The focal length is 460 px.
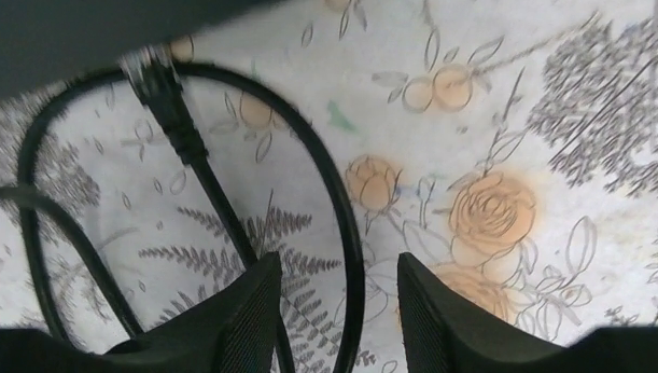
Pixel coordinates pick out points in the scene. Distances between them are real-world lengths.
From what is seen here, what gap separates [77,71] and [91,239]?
0.078 m

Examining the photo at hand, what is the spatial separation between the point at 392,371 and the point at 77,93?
0.152 metres

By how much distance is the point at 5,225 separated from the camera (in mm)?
189

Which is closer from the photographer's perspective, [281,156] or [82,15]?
[82,15]

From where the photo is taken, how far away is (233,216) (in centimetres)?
16.4

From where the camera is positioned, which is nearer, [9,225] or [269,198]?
[269,198]

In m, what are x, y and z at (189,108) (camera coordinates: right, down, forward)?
(-0.046, -0.025, 0.154)

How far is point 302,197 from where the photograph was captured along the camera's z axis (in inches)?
6.22

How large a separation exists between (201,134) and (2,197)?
8.9cm

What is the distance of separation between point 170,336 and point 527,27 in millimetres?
116

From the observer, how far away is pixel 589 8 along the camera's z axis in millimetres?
120

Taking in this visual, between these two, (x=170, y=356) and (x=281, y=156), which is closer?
(x=170, y=356)

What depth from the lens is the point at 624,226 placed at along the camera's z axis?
139 mm

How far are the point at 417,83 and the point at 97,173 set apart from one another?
11.8cm

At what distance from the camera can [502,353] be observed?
68 mm

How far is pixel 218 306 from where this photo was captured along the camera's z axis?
0.097 metres

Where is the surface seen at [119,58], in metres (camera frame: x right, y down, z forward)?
(-0.056, -0.034, 0.125)

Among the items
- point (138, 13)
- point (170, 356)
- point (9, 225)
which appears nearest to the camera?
point (170, 356)

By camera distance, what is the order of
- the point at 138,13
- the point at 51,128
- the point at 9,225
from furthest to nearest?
1. the point at 9,225
2. the point at 51,128
3. the point at 138,13

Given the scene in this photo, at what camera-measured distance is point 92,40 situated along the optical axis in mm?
125

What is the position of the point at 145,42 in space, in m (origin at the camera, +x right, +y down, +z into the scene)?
(-0.047, -0.037, 0.122)

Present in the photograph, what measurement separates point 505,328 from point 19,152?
0.176 meters

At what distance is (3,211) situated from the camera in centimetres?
18.6
